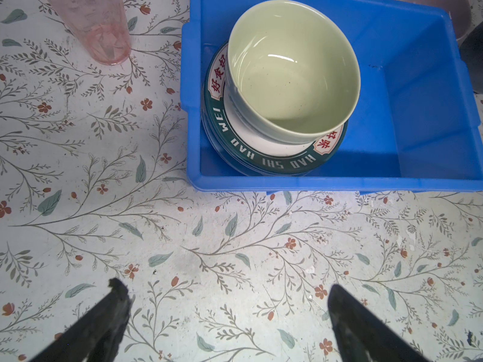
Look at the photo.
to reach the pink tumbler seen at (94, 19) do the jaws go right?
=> no
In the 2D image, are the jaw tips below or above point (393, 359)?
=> above
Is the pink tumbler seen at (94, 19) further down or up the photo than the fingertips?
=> up
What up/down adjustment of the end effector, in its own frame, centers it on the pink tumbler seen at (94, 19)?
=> up by 13.5 centimetres
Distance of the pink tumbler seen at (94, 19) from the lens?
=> approximately 22.1 centimetres
